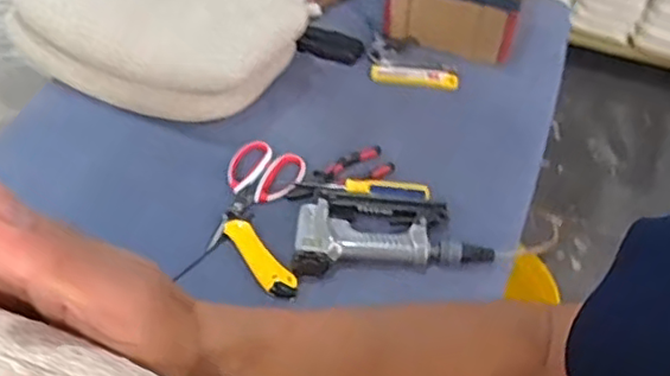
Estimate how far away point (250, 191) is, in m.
0.910
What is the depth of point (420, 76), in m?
1.054
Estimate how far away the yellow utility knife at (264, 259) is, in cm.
85.4
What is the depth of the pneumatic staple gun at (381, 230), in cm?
88.1
